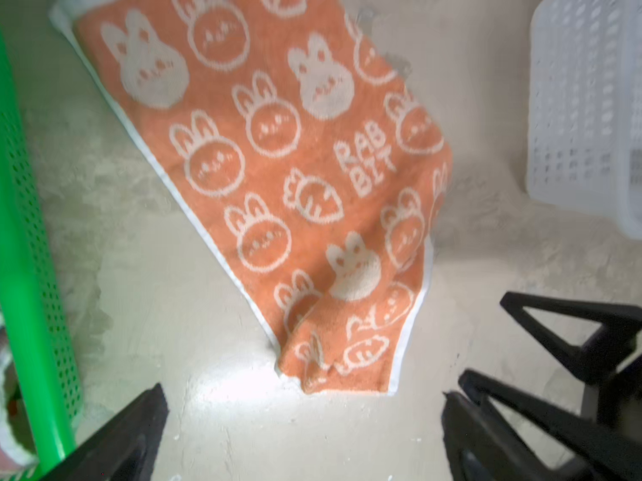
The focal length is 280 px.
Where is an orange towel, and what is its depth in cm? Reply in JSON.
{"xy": [296, 151], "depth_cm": 26.0}
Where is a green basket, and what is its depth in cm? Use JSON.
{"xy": [44, 357], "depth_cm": 14.3}
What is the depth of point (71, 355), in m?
0.213
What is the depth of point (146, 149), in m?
0.228
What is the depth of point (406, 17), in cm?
27.8
